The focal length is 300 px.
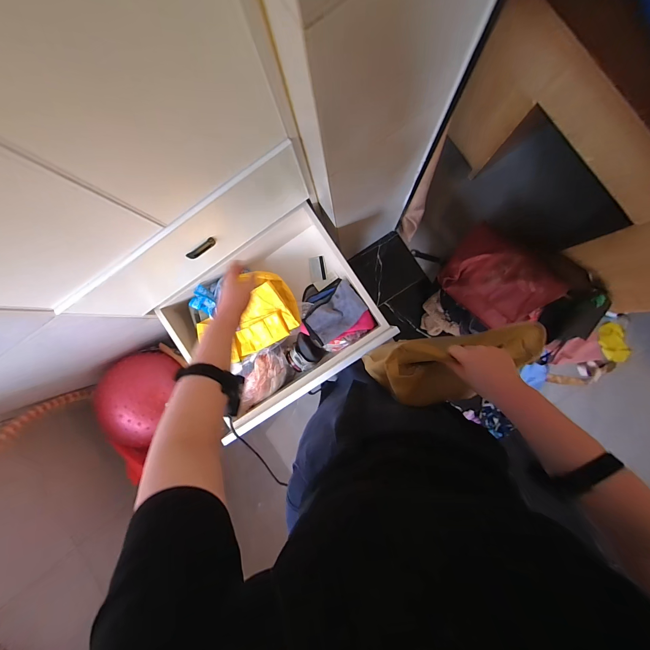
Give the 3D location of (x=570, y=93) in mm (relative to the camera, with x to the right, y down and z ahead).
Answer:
(679, -640, 835)

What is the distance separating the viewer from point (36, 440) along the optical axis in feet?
3.34

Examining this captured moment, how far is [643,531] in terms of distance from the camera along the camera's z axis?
0.32 metres

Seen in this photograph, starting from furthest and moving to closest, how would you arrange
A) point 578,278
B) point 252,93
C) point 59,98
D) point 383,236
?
point 383,236 → point 578,278 → point 252,93 → point 59,98

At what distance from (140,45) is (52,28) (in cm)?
10.3

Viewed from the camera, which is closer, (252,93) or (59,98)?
(59,98)

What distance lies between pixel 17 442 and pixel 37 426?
2.59 inches

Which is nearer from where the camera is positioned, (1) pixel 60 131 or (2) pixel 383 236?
(1) pixel 60 131

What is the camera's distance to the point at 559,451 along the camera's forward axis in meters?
0.41

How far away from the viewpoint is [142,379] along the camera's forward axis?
103.7 cm

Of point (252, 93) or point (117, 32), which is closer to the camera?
point (117, 32)

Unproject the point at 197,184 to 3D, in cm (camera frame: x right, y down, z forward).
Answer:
(-24.2, -26.7, 57.3)

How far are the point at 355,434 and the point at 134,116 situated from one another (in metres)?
0.61

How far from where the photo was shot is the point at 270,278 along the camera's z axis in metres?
0.96

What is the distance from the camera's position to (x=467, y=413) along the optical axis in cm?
49.6

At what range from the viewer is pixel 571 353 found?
50.10 inches

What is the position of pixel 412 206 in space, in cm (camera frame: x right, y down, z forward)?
(35.3, -47.9, 121.6)

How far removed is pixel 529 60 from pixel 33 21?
1.15m

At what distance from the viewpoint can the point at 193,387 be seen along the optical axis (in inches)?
16.05

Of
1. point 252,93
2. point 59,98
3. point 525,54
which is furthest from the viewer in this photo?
point 525,54

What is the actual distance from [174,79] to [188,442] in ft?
1.79

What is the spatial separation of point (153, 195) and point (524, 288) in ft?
3.83

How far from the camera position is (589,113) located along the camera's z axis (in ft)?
2.69
